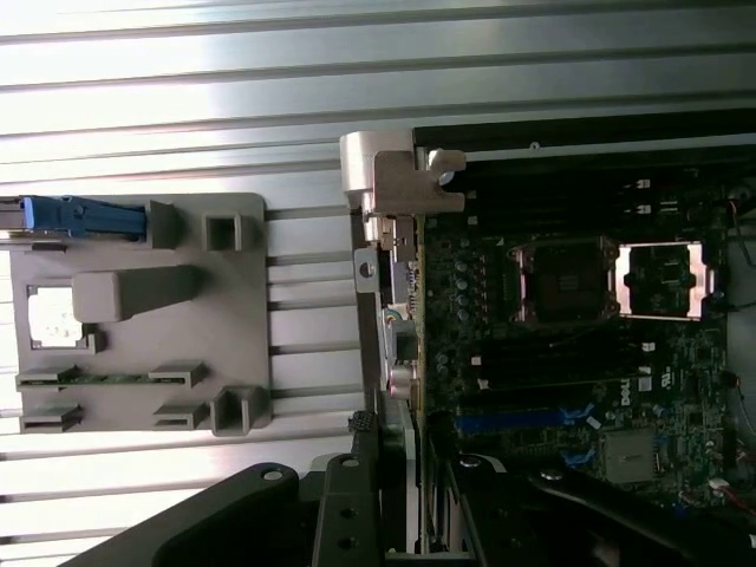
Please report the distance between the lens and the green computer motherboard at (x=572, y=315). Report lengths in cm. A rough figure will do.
40 centimetres
